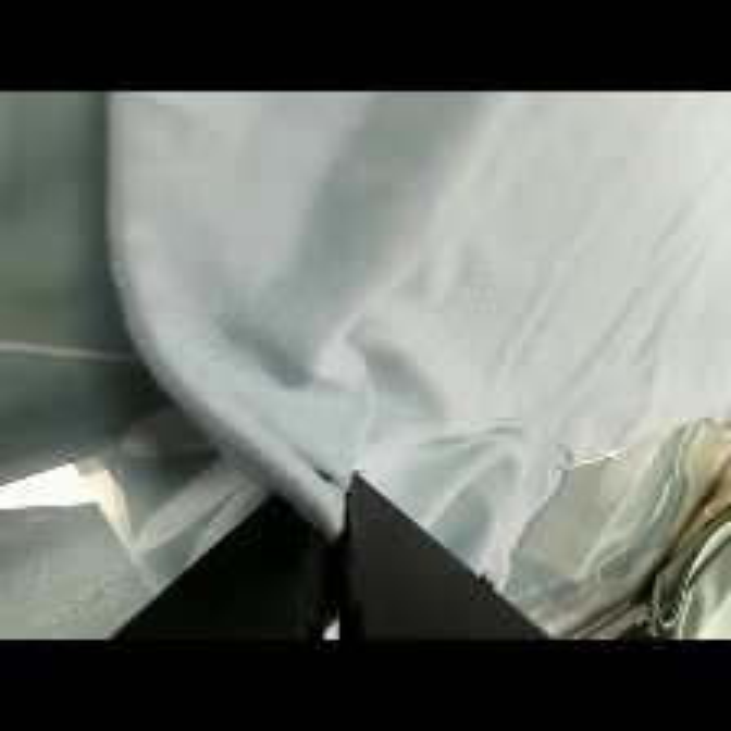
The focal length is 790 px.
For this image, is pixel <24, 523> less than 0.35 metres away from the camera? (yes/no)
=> Yes
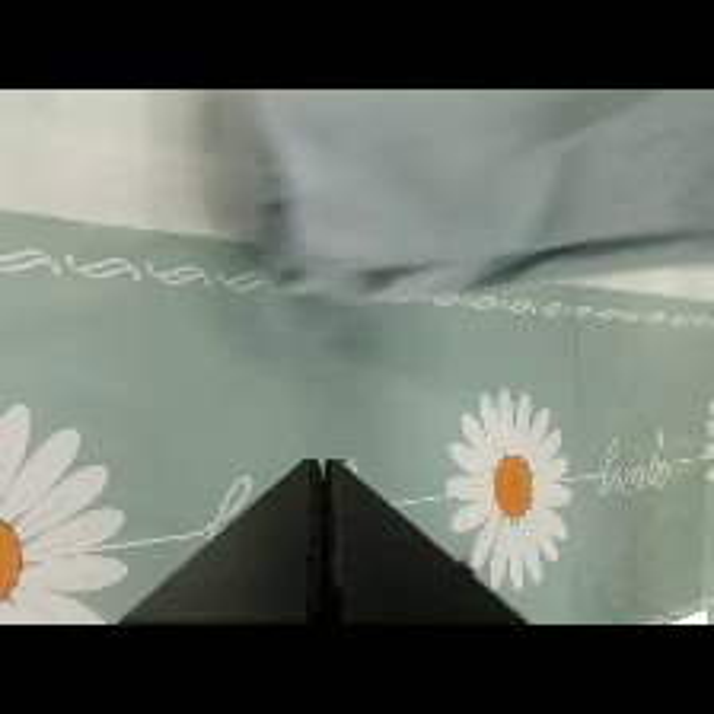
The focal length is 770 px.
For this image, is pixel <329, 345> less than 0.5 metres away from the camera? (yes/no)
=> Yes
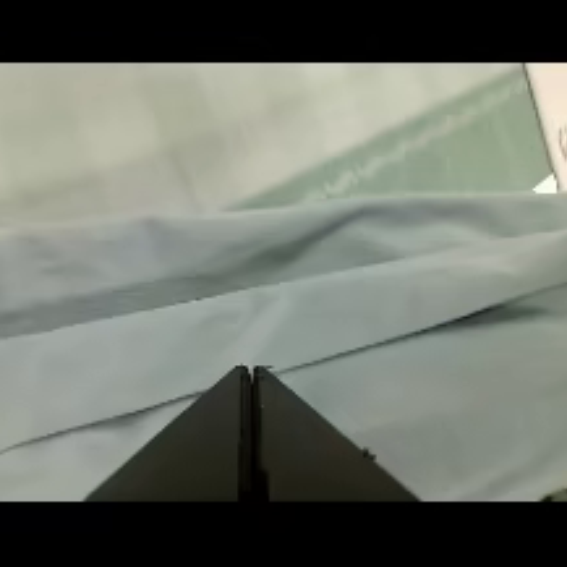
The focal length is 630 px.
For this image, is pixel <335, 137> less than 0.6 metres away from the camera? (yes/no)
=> Yes
